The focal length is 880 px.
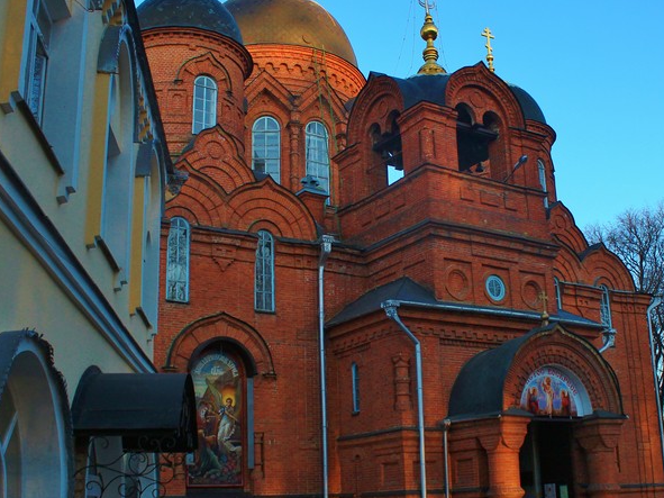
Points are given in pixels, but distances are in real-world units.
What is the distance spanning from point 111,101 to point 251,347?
10.3 meters

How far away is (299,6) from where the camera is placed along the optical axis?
26747mm

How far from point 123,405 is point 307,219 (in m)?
12.3

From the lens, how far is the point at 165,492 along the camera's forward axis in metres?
15.1

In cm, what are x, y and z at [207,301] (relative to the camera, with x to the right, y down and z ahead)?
(-233, 99, 1659)

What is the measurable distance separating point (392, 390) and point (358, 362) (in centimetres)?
129

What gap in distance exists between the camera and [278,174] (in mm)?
23062

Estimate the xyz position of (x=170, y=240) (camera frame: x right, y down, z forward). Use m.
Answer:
(-3.04, -0.17, 16.71)

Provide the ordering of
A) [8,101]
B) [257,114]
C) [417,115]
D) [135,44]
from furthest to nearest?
[257,114] → [417,115] → [135,44] → [8,101]

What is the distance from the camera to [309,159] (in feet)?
77.8

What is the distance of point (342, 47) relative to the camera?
88.2 feet

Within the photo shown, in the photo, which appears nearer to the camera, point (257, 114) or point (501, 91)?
point (501, 91)

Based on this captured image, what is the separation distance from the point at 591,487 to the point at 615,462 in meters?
0.65

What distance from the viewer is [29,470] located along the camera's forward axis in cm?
521

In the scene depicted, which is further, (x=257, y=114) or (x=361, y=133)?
(x=257, y=114)

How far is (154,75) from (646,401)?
1447 cm

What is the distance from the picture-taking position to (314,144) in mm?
23943

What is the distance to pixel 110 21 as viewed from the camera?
6.88 metres

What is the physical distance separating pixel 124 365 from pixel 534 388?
30.5 feet

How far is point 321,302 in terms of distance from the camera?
697 inches

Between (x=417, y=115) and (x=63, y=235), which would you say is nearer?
(x=63, y=235)

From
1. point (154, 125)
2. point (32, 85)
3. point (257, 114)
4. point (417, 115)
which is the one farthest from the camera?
point (257, 114)

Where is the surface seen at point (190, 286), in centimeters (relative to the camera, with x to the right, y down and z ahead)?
(-263, 69, 1650)
